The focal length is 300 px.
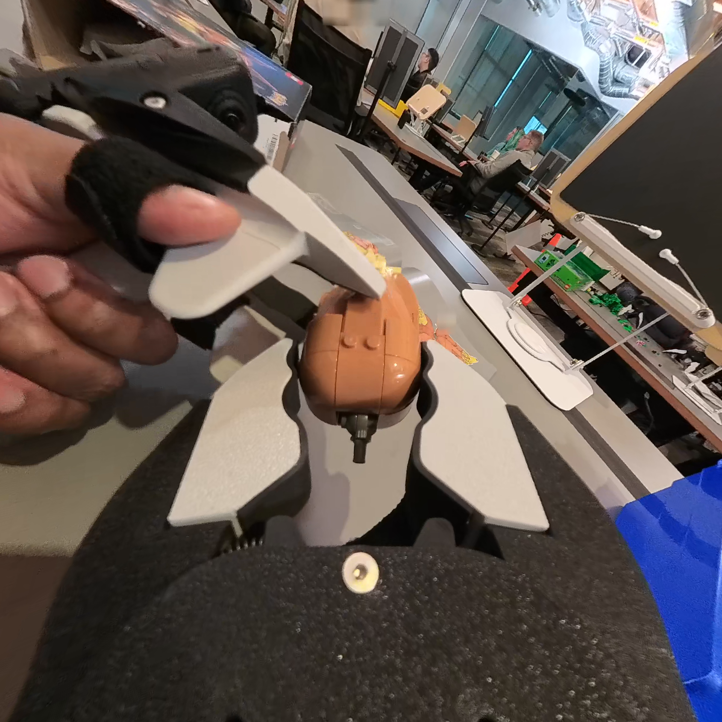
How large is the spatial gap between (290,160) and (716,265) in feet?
1.937

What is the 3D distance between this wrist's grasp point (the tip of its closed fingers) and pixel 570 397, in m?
0.411

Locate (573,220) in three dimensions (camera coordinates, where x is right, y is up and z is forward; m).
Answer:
(0.308, 0.203, 0.438)

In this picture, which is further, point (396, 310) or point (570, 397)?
point (570, 397)

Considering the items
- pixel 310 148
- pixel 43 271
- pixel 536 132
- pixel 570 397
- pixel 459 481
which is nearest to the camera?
pixel 459 481

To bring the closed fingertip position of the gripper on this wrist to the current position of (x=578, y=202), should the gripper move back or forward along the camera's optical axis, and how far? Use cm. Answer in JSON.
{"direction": "forward", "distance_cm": 30.1}

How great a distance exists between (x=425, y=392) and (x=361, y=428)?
0.090 feet

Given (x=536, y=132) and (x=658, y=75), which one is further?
(x=658, y=75)

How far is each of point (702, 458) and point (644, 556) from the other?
74.53 inches

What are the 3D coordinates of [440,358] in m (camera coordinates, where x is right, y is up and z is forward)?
(0.030, 0.001, 0.114)

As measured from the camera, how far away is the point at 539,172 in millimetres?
3228

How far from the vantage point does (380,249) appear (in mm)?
378

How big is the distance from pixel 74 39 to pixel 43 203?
1.577 feet

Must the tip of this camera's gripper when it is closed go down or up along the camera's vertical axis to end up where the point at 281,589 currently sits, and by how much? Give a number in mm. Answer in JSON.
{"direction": "down", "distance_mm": 44}

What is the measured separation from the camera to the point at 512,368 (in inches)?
15.98

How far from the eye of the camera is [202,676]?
40 millimetres

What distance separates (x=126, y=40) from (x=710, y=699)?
2.306 feet

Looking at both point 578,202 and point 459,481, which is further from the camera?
point 578,202

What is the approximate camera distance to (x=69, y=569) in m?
0.053

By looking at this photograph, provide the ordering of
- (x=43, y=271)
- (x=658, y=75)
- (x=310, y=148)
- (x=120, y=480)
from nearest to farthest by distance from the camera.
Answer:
(x=43, y=271) → (x=120, y=480) → (x=310, y=148) → (x=658, y=75)

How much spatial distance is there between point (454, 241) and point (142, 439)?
2.126 feet

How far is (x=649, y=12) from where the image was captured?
3.792 metres

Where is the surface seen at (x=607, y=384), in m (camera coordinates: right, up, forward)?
(1.229, -0.115, 1.509)

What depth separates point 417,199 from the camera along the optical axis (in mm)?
713

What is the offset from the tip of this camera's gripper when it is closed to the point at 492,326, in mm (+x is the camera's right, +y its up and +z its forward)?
(196, 44, 306)

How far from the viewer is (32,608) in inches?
4.26

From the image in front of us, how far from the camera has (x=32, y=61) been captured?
31.5 cm
